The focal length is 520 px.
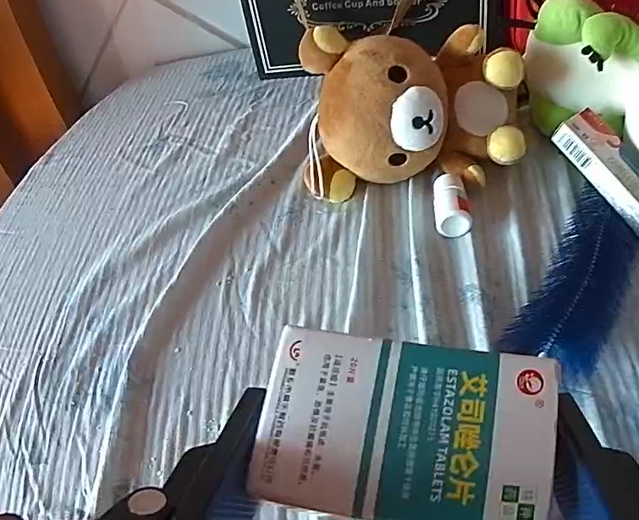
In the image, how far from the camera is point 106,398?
0.365m

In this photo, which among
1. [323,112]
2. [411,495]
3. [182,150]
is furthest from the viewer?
[182,150]

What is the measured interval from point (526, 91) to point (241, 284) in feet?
1.060

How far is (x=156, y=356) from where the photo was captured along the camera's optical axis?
15.00 inches

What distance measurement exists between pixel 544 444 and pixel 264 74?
58.7cm

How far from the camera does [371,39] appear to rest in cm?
38.7

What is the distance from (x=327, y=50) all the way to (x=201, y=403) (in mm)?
280

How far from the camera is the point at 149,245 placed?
457 millimetres

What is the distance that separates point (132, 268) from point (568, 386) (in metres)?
0.365

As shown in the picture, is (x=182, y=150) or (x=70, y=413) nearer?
(x=70, y=413)

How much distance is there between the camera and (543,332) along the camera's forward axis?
307 mm

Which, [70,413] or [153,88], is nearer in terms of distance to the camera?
[70,413]

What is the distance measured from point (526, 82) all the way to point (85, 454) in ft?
1.628

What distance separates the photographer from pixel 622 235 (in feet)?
1.169

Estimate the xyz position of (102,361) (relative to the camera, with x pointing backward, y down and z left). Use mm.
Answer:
(-387, 79, 176)

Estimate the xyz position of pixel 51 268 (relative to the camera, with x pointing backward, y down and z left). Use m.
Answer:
(-0.469, 0.007, 0.269)

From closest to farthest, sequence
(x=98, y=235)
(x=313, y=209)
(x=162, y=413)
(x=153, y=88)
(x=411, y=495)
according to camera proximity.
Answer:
(x=411, y=495) < (x=162, y=413) < (x=313, y=209) < (x=98, y=235) < (x=153, y=88)

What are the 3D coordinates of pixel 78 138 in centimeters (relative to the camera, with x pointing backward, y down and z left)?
(-61.4, -15.5, 31.9)

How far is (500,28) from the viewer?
1.643ft

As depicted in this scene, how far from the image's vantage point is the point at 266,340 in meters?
0.371

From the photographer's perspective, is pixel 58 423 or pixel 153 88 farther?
pixel 153 88

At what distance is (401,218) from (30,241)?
39.2 centimetres

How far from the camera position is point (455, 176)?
1.352ft
